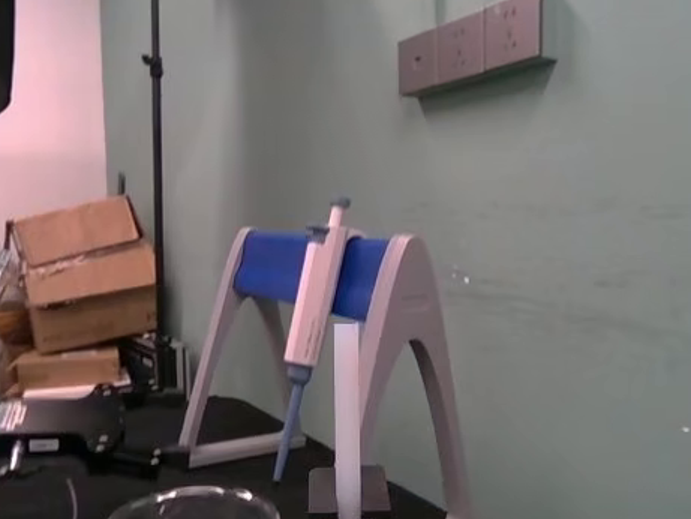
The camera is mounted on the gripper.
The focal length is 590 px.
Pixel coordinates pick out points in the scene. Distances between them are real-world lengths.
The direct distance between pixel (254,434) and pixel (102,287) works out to 119 centimetres.
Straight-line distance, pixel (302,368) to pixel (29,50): 249 centimetres.
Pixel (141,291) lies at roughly 186 centimetres from the camera.
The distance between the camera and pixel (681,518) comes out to 66 centimetres.
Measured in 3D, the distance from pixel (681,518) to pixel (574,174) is 41 centimetres.
